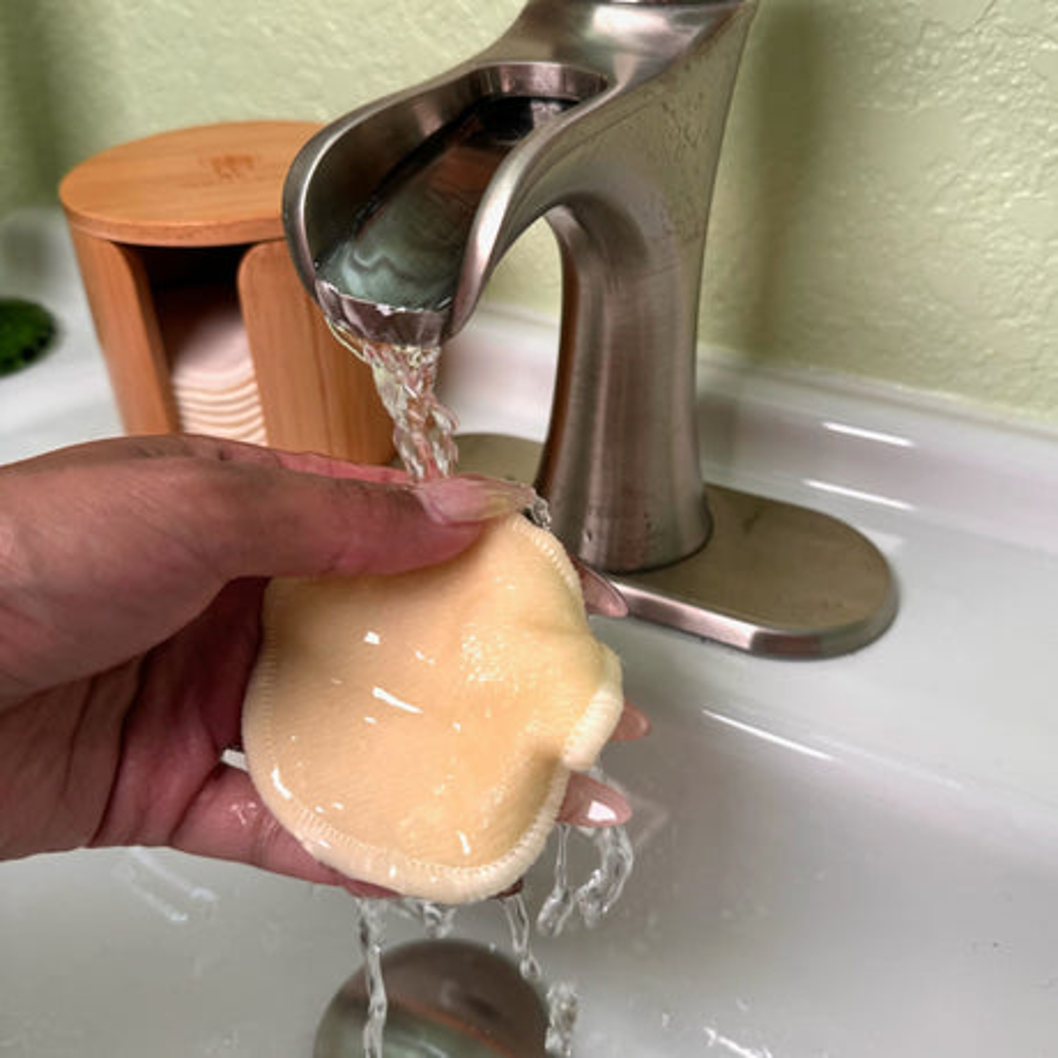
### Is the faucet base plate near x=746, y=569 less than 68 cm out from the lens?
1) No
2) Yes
2) Yes

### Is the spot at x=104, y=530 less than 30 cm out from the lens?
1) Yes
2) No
2) No

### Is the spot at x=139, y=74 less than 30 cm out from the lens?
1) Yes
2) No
2) No

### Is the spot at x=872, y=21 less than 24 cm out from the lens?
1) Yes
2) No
2) No

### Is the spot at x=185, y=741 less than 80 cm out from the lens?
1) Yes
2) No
1) Yes

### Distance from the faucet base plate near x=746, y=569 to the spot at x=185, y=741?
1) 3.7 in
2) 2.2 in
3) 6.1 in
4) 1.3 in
3) 6.1 in

